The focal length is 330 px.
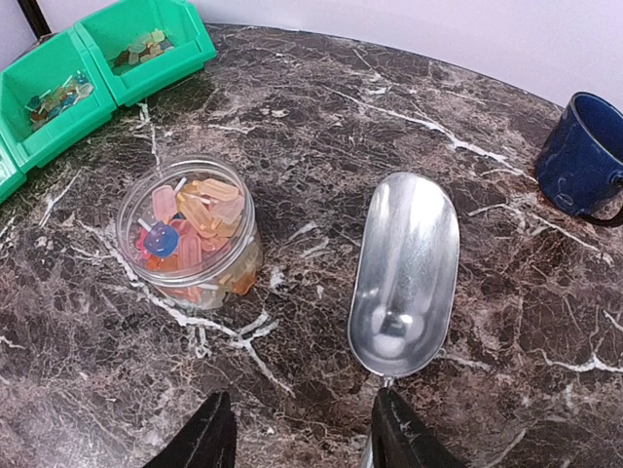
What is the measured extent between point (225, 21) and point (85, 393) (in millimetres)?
506

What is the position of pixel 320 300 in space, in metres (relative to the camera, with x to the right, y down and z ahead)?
(0.012, 0.043, 0.217)

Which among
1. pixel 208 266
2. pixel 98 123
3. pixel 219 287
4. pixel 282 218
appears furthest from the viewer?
pixel 98 123

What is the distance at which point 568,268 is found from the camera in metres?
0.220

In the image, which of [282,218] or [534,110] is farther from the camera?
[534,110]

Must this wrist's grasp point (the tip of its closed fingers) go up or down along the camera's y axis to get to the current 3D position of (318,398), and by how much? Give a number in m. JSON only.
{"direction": "down", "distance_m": 0.047}

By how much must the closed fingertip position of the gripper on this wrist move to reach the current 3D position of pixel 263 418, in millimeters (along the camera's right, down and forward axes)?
(-24, 60, 87)

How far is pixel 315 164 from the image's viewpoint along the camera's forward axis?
272mm

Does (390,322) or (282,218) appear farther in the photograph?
(282,218)

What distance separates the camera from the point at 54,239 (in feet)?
0.799

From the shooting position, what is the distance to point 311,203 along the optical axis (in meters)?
0.254

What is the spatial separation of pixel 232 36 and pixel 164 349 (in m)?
0.387

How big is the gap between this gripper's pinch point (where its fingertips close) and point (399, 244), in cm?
10.5

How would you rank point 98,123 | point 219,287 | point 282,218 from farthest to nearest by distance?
1. point 98,123
2. point 282,218
3. point 219,287

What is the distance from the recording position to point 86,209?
25.8 cm

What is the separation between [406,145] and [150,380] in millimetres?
277

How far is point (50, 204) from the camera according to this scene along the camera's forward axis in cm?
26.3

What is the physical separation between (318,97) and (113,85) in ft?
0.686

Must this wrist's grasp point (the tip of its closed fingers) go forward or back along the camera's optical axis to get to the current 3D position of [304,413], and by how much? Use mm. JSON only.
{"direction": "forward", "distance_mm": 88}

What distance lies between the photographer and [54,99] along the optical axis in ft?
1.088

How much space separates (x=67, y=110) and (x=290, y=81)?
0.771 feet

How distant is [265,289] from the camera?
22.2 centimetres

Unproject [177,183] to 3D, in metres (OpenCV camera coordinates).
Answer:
(-0.081, -0.033, 0.205)

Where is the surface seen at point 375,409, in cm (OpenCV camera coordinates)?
(2.3, 5.5, 9.3)

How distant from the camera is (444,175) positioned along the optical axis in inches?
10.46

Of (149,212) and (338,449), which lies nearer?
(338,449)

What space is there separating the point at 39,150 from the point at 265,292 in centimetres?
26.6
